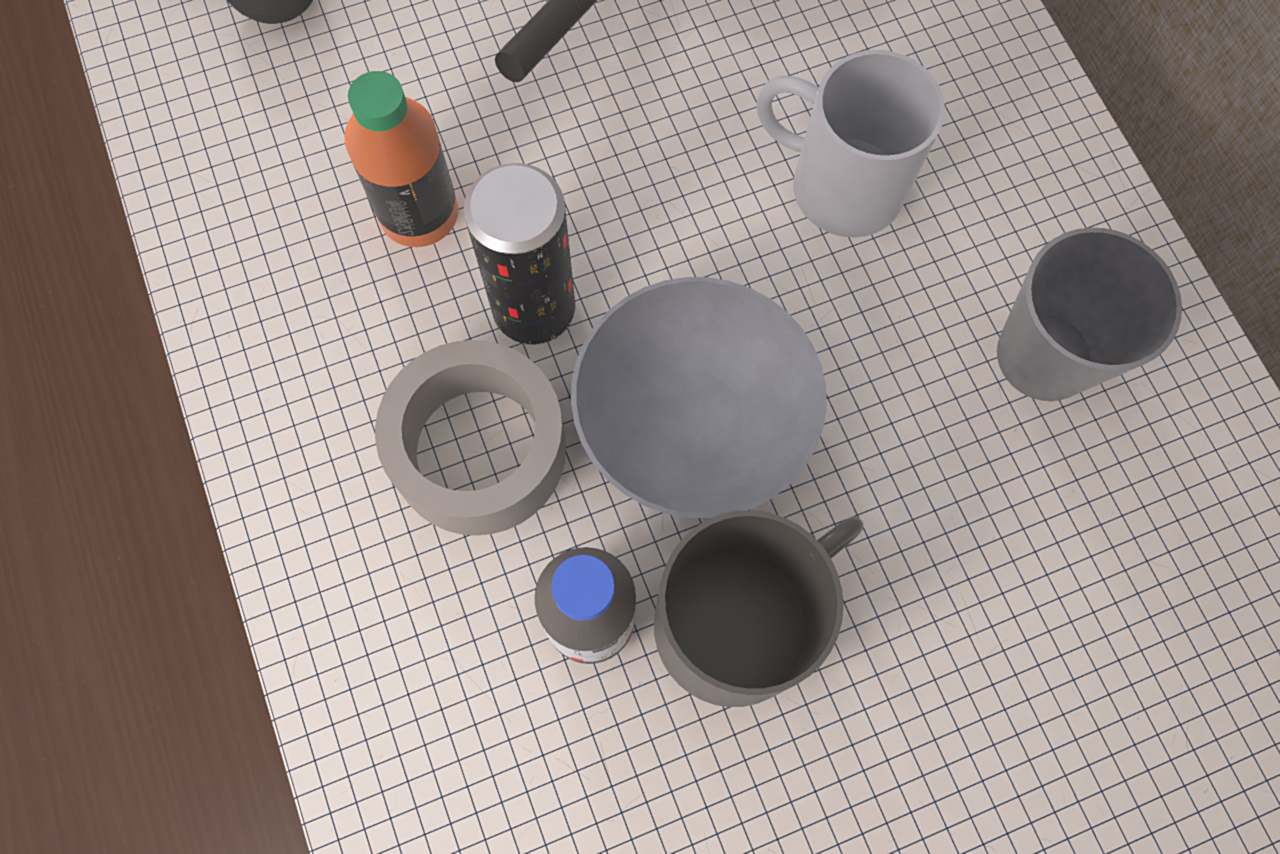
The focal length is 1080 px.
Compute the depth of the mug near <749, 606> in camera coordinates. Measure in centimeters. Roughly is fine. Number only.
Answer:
63
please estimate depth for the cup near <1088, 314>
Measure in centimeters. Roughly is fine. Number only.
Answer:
67
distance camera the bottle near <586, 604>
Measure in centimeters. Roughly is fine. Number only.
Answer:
52
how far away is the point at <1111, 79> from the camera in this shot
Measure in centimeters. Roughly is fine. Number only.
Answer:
87
